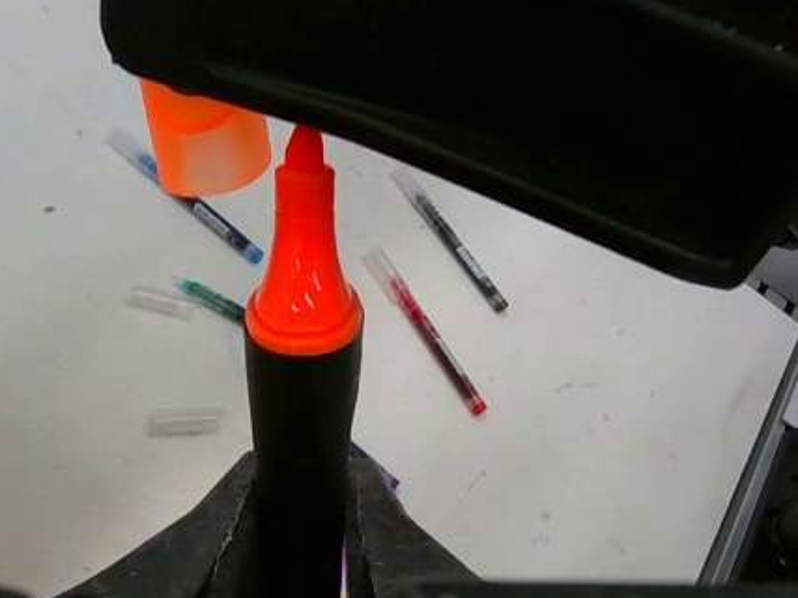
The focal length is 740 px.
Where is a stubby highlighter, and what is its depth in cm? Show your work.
Position in the image: (301, 412)
Edges: (251, 419), (352, 419)
Apparent size = 352 - 251 = 101 px
Actual size: about 1.5 cm
Distance from the camera = focal length * actual size / apparent size = 740 * 1.5 / 101 = 11.0 cm
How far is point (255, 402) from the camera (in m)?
0.11
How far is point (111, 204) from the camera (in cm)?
49.2
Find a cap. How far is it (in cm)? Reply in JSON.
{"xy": [202, 137], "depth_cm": 9.6}
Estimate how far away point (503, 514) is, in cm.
46.4
